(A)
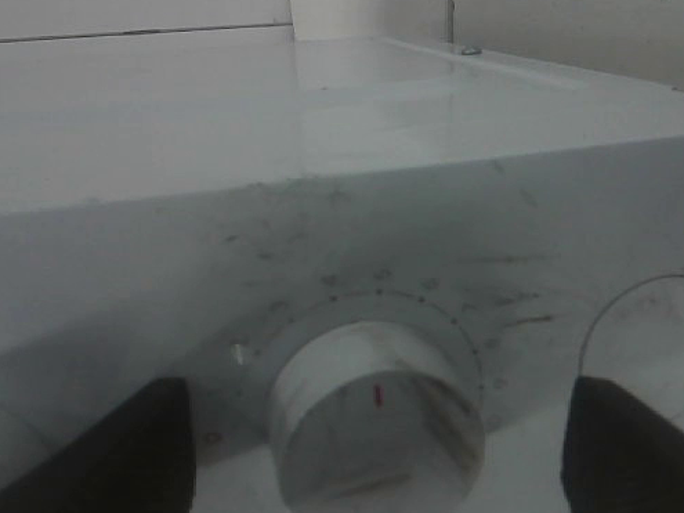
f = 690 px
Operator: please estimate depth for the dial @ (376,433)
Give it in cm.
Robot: About 11.6 centimeters.
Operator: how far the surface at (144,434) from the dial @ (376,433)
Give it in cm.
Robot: About 3.7 centimeters.
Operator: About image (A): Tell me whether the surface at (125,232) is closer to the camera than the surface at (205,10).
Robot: Yes.
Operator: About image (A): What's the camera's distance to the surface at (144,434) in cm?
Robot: About 10.1 centimeters.
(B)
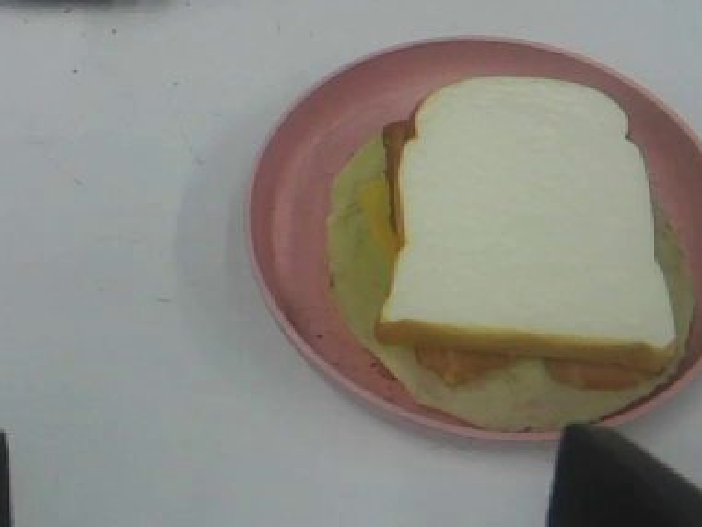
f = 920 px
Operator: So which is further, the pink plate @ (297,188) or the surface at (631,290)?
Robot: The pink plate @ (297,188).
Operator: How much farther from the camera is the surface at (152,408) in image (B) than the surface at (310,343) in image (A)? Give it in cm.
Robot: 25.7 centimeters.
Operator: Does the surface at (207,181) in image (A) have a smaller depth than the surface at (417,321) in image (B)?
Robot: Yes.
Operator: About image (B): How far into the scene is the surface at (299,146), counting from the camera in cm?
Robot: About 44.1 centimeters.
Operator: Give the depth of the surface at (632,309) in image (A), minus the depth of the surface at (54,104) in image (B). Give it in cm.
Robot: -33.3 centimeters.
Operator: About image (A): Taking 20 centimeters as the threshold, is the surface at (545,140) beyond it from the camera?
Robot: No.
